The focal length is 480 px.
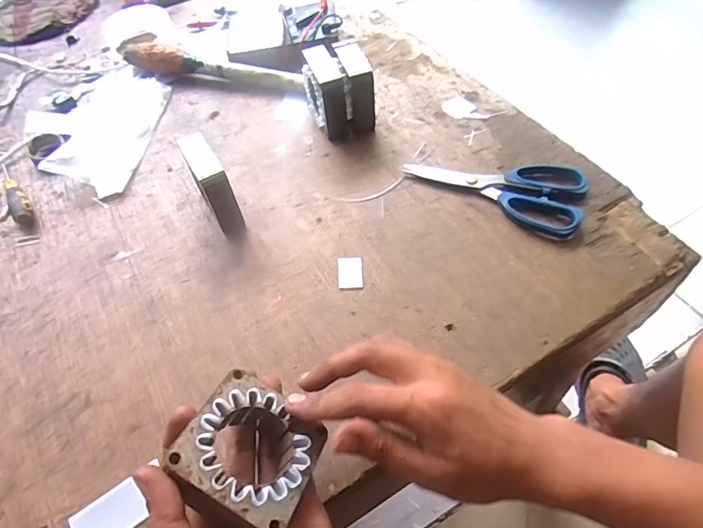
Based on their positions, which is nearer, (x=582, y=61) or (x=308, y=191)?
(x=308, y=191)

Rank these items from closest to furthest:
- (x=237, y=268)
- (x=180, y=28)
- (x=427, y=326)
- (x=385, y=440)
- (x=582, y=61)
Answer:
1. (x=385, y=440)
2. (x=427, y=326)
3. (x=237, y=268)
4. (x=180, y=28)
5. (x=582, y=61)

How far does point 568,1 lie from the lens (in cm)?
207.1

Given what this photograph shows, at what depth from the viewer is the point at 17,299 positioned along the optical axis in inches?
17.88

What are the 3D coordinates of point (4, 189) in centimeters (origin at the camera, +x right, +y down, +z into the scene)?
(-39.2, -8.4, 53.7)

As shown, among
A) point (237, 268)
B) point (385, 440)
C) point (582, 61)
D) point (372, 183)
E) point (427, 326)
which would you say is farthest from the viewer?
point (582, 61)

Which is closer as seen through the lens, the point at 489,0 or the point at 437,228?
the point at 437,228

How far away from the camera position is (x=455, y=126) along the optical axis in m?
0.550

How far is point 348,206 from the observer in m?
0.489

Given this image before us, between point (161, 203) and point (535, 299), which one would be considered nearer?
point (535, 299)

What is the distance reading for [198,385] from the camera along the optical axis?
0.391 m

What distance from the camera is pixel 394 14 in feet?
7.565

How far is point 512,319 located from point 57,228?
1.529 feet

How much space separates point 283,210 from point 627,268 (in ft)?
1.074

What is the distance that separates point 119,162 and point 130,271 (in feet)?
0.522

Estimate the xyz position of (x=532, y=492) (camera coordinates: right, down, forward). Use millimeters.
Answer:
(105, 132, 276)

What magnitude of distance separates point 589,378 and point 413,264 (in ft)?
1.655

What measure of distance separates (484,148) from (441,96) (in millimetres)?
106

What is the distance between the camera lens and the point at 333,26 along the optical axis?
2.031 feet

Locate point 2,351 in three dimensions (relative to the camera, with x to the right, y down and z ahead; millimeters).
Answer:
(-310, 78, 423)

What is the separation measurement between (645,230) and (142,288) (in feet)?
1.561

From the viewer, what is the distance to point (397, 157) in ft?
1.729

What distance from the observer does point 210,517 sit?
0.862ft
